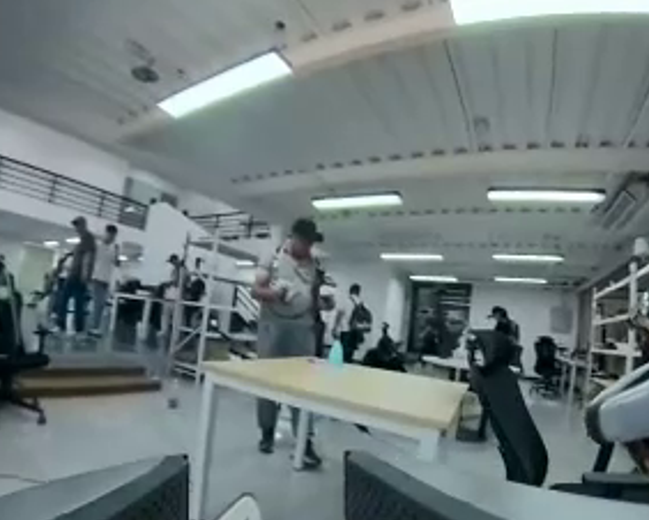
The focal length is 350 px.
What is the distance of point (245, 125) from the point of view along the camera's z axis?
134.51 inches

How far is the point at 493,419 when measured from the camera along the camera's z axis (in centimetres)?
106.8

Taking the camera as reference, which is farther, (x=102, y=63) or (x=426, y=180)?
(x=426, y=180)

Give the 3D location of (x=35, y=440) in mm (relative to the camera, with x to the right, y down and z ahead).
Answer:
(-1726, 1094, 1506)

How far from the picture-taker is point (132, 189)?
15.321 feet

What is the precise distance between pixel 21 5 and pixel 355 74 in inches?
100.06

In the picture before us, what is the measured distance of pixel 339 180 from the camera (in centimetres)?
428.0

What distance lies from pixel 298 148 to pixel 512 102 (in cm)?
219.9

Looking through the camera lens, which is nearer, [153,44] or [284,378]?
[284,378]

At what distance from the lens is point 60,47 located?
209.5 cm

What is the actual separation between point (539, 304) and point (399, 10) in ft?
15.342

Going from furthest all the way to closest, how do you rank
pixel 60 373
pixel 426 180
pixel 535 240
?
pixel 535 240, pixel 426 180, pixel 60 373

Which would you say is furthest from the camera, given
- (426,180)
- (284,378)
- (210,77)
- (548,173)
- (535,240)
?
(535,240)

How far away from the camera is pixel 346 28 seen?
2.131m

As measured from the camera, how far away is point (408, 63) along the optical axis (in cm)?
243.8

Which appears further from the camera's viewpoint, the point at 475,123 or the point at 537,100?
the point at 475,123

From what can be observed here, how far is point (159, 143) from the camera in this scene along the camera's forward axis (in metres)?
3.791

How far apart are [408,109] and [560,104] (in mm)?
1279

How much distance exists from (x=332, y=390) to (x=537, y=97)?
2814 mm

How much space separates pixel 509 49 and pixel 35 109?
4.077 m

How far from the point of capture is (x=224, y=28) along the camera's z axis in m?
2.134

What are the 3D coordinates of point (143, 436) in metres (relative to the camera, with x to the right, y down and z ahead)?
(-1.250, 1.248, 2.061)

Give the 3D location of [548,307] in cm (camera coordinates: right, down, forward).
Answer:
(343.0, 66.2, 494.8)
